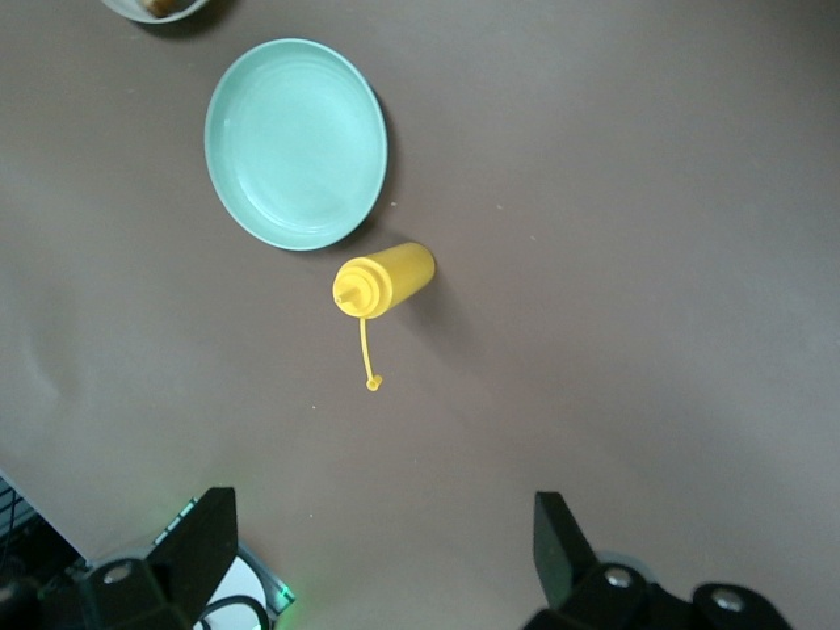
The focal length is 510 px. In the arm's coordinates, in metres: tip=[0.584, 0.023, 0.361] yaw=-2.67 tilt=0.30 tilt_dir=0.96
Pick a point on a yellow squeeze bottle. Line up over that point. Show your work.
Yellow squeeze bottle: at (372, 282)
Going straight down, the gripper lands at: (505, 288)
Gap right in the image ≈ -0.083 m
Gap up in the image ≈ 0.030 m
Image right, in the arm's axes = (cos(yaw), sin(yaw)) = (cos(-2.67), sin(-2.67)) = (-0.891, -0.454)
Image up, in the arm's axes = (-sin(yaw), cos(yaw)) = (0.454, -0.891)
Move = gap right × image right + gap up × image up = -0.083 × (-0.891, -0.454) + 0.030 × (0.454, -0.891) = (0.088, 0.011) m
Goal = tip + move = (0.584, 0.023) + (0.088, 0.011) = (0.672, 0.034) m
Distance to move = √(0.088² + 0.011²) = 0.089 m
Lined up before moving (within 0.02 m)? 0.089 ≥ 0.02, so no
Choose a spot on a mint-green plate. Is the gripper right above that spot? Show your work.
Mint-green plate: at (295, 141)
Going straight down, the gripper lands at: (505, 288)
Gap right in the image ≈ -0.216 m
Gap up in the image ≈ 0.144 m
Image right, in the arm's axes = (cos(yaw), sin(yaw)) = (cos(-2.67), sin(-2.67)) = (-0.891, -0.454)
Image up, in the arm's axes = (-sin(yaw), cos(yaw)) = (0.454, -0.891)
Move = gap right × image right + gap up × image up = -0.216 × (-0.891, -0.454) + 0.144 × (0.454, -0.891) = (0.258, -0.030) m
Goal = tip + move = (0.584, 0.023) + (0.258, -0.030) = (0.842, -0.007) m
Distance to move = √(0.258² + (-0.030)²) = 0.260 m
Lined up (within 0.02 m)? 0.260 ≥ 0.02, so no
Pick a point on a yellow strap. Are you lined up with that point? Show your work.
Yellow strap: at (374, 379)
Going straight down, the gripper lands at: (505, 288)
Gap right in the image ≈ -0.126 m
Gap up in the image ≈ -0.094 m
Image right, in the arm's axes = (cos(yaw), sin(yaw)) = (cos(-2.67), sin(-2.67)) = (-0.891, -0.454)
Image up, in the arm's axes = (-sin(yaw), cos(yaw)) = (0.454, -0.891)
Move = gap right × image right + gap up × image up = -0.126 × (-0.891, -0.454) + (-0.094) × (0.454, -0.891) = (0.070, 0.141) m
Goal = tip + move = (0.584, 0.023) + (0.070, 0.141) = (0.654, 0.164) m
Distance to move = √(0.070² + 0.141²) = 0.157 m
Lined up (within 0.02 m)? 0.157 ≥ 0.02, so no
